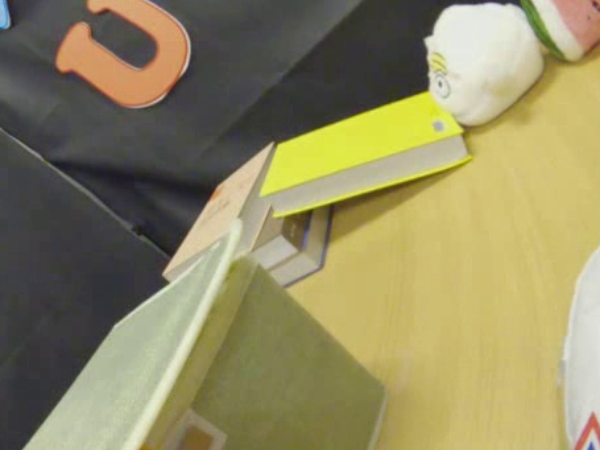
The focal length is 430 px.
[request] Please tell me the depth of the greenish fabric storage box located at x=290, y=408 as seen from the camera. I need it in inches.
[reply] 9
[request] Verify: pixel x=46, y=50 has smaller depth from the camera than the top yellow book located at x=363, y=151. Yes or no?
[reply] No.
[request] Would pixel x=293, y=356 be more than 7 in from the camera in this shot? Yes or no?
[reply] Yes.
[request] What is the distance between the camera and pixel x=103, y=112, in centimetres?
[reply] 94
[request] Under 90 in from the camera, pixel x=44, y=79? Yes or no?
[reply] Yes.
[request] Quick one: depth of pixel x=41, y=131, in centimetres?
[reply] 100
